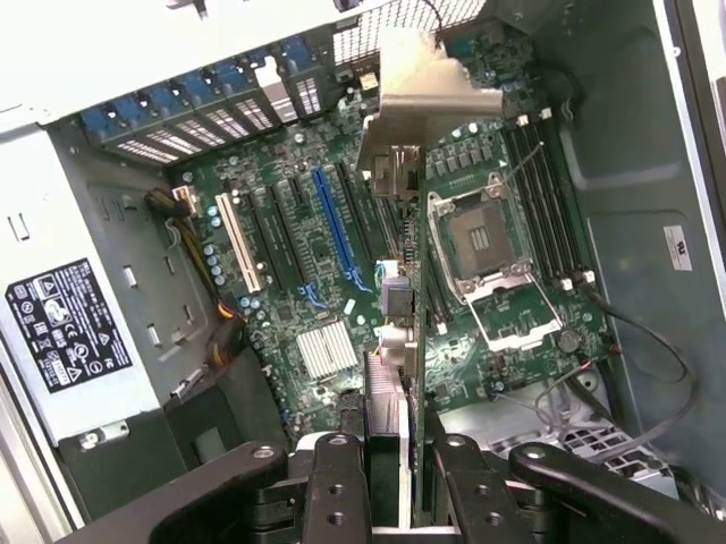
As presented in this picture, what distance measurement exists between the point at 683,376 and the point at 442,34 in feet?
1.019

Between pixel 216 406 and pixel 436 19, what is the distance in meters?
0.295

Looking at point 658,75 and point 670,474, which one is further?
point 670,474

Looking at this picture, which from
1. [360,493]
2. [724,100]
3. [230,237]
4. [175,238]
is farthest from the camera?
[230,237]

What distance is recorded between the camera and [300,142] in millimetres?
376

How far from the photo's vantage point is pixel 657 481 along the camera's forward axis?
13.45 inches

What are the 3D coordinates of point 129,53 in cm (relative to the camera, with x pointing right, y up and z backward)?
(-11.8, 11.4, -22.5)

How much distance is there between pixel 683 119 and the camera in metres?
0.238

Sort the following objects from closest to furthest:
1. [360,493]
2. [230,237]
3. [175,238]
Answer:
[360,493]
[175,238]
[230,237]

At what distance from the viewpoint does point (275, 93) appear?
0.292m

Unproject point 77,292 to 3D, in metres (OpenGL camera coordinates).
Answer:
(-0.156, -0.008, -0.243)

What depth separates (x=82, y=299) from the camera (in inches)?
9.60

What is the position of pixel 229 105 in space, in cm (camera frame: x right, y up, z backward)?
(-8.4, 10.9, -28.2)

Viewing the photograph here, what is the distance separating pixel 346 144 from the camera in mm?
380

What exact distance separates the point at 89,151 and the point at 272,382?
232 mm

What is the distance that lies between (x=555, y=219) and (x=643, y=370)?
5.82 inches

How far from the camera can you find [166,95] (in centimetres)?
25.5

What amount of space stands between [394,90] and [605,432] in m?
0.428

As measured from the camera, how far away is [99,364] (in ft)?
0.815

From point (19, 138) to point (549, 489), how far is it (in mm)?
286

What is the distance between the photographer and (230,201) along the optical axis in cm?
37.1

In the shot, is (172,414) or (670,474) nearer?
(172,414)

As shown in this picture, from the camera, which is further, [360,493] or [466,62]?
[466,62]
